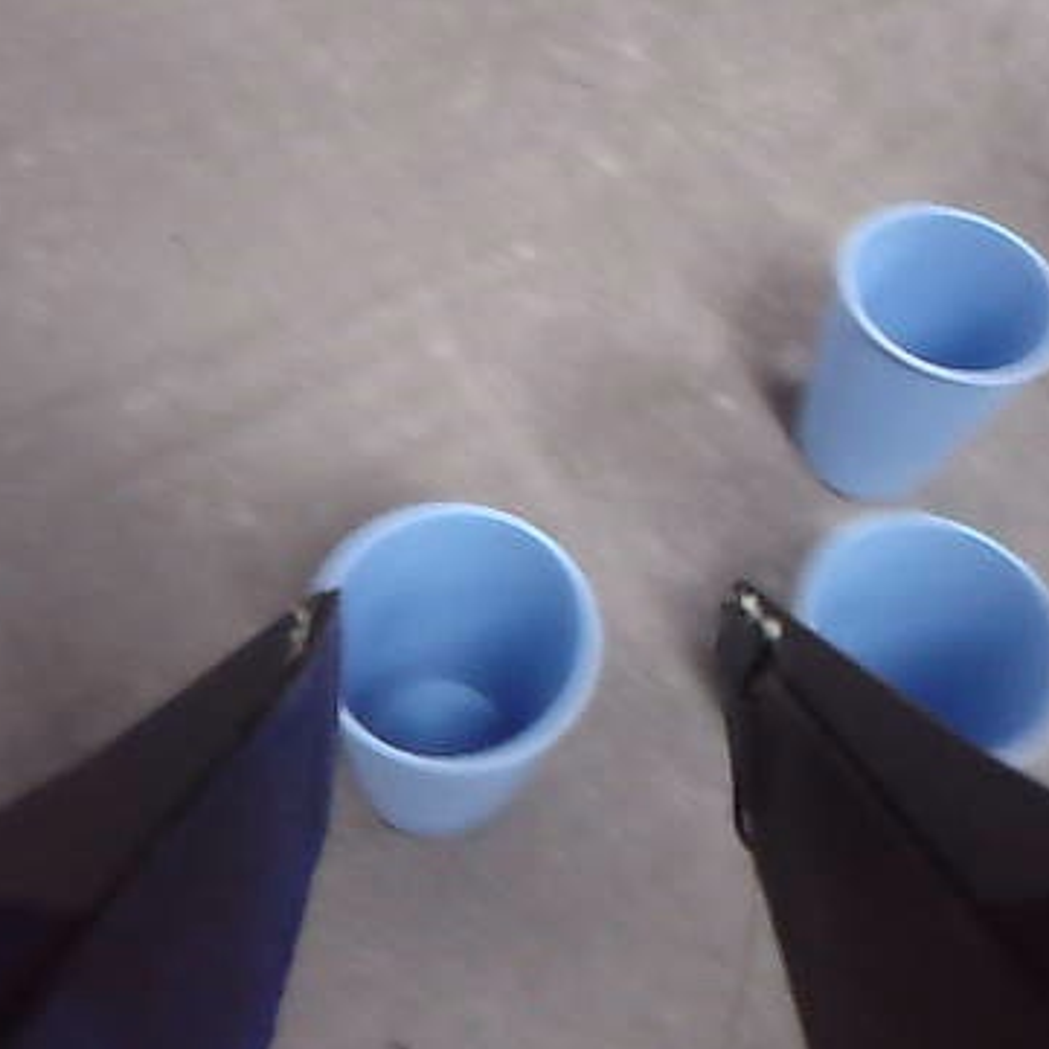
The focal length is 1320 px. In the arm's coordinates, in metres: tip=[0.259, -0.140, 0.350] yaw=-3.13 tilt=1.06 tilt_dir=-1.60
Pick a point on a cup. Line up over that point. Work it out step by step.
Cup: pixel (948, 318)
Spot straight below the gripper: below the picture
Gap right in the picture: about 0.185 m
Gap up in the picture: about 0.288 m
Picture right, in the arm's axes = (cos(yaw), sin(yaw)) = (cos(-3.13), sin(-3.13)) = (-1.000, -0.012)
Picture up, in the arm's axes = (-sin(yaw), cos(yaw)) = (0.012, -1.000)
Move = gap right * picture right + gap up * picture up = 0.185 * (-1.000, -0.012) + 0.288 * (0.012, -1.000) = (-0.182, -0.290) m
Target = tip + move = (0.259, -0.140) + (-0.182, -0.290) = (0.077, -0.430) m
Length of the move = sqrt((-0.182)^2 + (-0.290)^2) = 0.342 m
Lined up already (within 0.02 m)? 0.342 >= 0.02, so no
